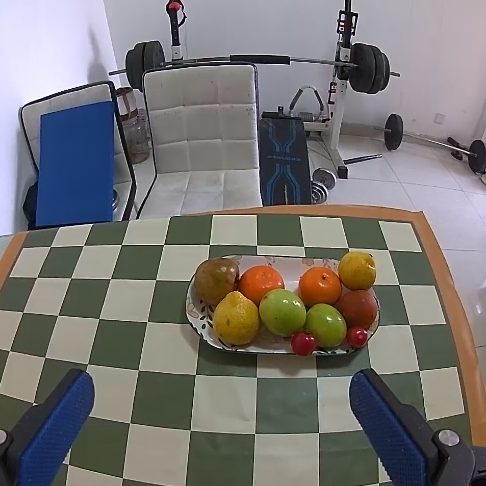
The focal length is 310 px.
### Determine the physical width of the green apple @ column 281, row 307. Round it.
roughly 6 cm

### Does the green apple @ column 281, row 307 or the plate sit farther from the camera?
the plate

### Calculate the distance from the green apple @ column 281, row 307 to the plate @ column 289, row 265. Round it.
roughly 12 cm

